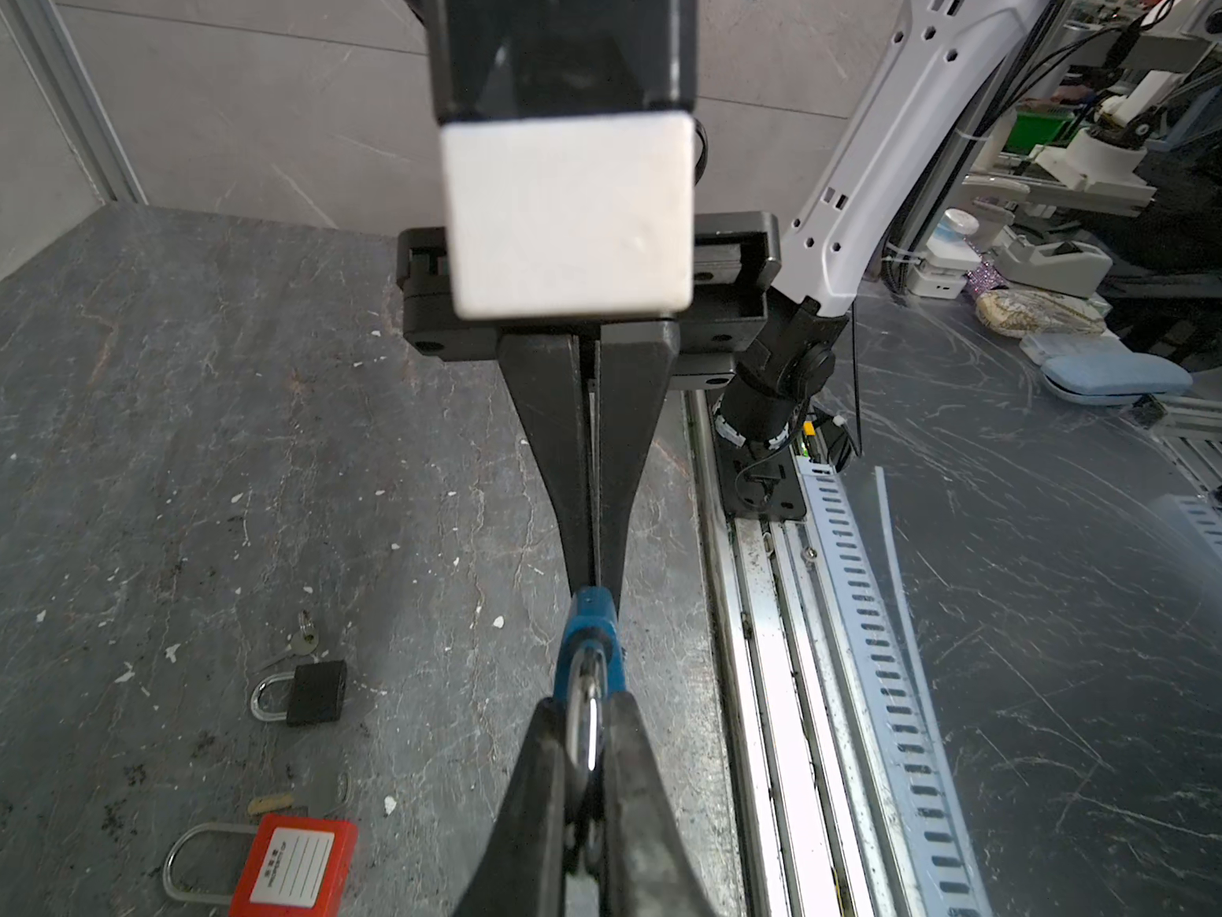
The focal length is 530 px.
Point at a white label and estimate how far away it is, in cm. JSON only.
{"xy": [296, 859], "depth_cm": 26.0}
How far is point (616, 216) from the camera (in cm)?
6.1
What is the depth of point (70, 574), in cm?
35.8
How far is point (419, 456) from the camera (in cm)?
45.5
